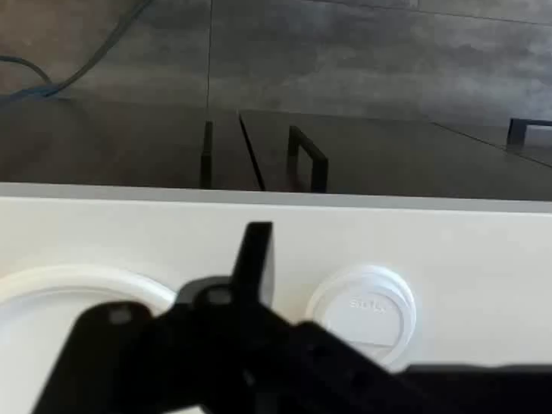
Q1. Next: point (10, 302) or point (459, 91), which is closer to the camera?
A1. I'd say point (10, 302).

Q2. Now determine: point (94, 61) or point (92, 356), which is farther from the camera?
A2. Farther: point (94, 61)

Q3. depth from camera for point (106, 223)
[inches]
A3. It's about 16.3 inches away.

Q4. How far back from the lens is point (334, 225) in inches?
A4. Maybe 16.9 inches.

